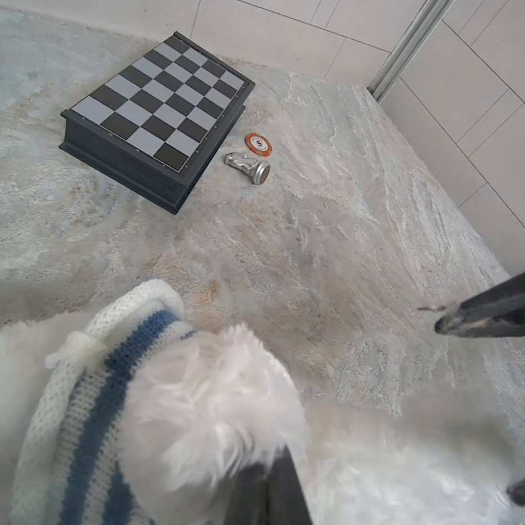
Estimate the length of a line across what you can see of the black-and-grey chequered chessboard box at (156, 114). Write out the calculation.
Physical size ≈ 13.0 cm
Endpoints: (106, 82), (215, 152)
Size in pixels = √((215 - 106)² + (152 - 82)²) = 130 px
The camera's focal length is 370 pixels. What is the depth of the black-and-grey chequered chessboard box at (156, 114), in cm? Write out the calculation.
Depth = focal length × physical size / size in pixels = 370 × 13.0 / 130 = 37.0 cm
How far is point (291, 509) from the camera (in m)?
0.07
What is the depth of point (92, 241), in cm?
32.0
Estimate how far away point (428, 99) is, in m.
0.79
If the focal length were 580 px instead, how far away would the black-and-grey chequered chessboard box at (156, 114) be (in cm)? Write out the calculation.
Depth = focal length × physical size / size in pixels = 580 × 13.0 / 130 = 58.0 cm
